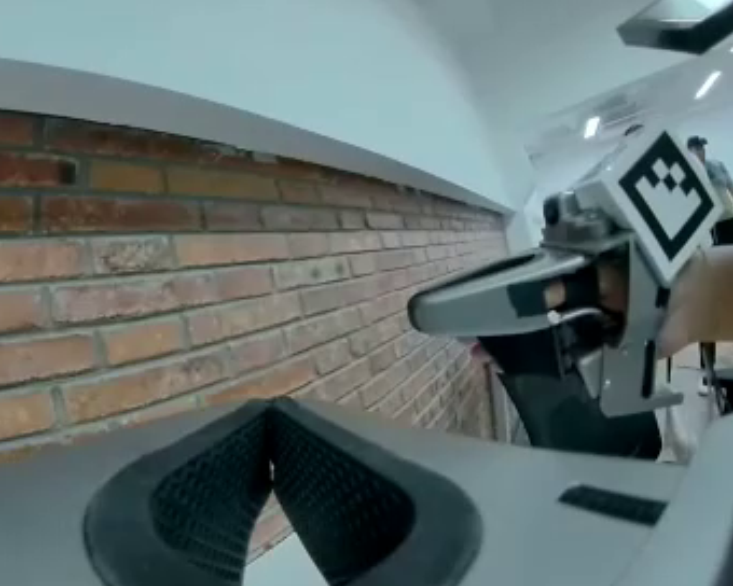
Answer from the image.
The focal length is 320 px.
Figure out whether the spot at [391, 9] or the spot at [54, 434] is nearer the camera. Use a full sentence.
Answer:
Between the spot at [54, 434] and the spot at [391, 9], the one that comes first in depth is the spot at [54, 434].
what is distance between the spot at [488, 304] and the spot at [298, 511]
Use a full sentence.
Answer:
Between the spot at [488, 304] and the spot at [298, 511], the distance is 4.9 inches.
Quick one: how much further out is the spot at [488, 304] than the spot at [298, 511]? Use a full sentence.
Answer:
The spot at [488, 304] is farther from the camera than the spot at [298, 511] by 2.8 inches.
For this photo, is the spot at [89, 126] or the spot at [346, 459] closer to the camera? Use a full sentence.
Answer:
For the spot at [89, 126] versus the spot at [346, 459], closer to the camera is the spot at [346, 459].
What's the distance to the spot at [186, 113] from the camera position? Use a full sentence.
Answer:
The distance from the camera to the spot at [186, 113] is 13.1 inches.
